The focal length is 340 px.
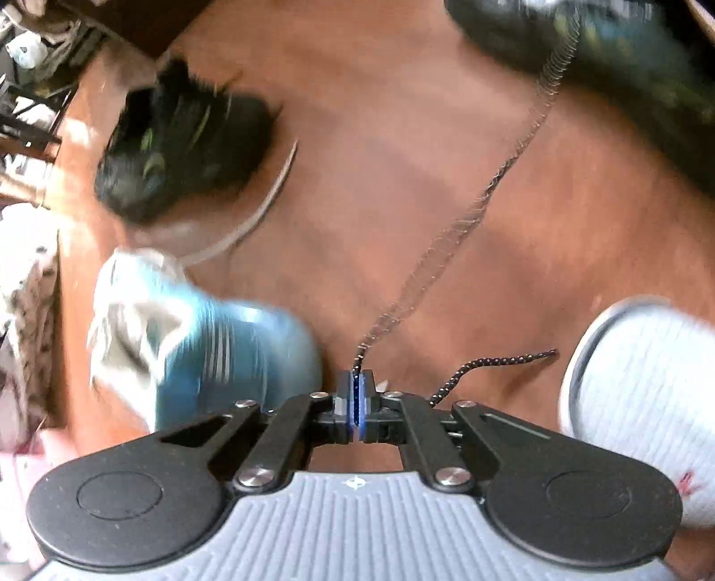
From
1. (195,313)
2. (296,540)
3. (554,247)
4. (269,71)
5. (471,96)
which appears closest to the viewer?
(296,540)

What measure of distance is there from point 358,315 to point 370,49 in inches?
9.51

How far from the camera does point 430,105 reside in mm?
221

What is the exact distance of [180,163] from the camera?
0.787 feet

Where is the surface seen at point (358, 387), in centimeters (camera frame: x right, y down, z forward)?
(0.0, 3.7, 12.5)

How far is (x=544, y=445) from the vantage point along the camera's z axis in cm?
6.2

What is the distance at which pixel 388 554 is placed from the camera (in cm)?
3.7

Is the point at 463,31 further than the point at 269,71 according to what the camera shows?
No

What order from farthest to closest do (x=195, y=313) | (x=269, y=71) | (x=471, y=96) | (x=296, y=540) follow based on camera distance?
1. (x=269, y=71)
2. (x=471, y=96)
3. (x=195, y=313)
4. (x=296, y=540)

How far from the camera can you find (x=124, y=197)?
28.1 cm

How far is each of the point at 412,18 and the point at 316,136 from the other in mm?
162

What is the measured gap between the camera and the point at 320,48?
0.275 meters

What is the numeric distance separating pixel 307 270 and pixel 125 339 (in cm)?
13.5

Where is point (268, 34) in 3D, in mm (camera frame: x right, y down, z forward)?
(-110, -320, 317)

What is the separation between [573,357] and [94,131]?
903mm

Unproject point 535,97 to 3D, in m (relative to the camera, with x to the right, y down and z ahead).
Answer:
(0.131, -0.142, 0.191)

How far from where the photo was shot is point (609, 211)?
164mm

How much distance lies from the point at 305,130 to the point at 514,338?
228 millimetres

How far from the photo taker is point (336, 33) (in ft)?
0.893

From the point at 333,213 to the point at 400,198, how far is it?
5.0cm

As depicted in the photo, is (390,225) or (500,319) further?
(390,225)

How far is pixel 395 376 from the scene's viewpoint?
202 mm

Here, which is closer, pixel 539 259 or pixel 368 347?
pixel 539 259
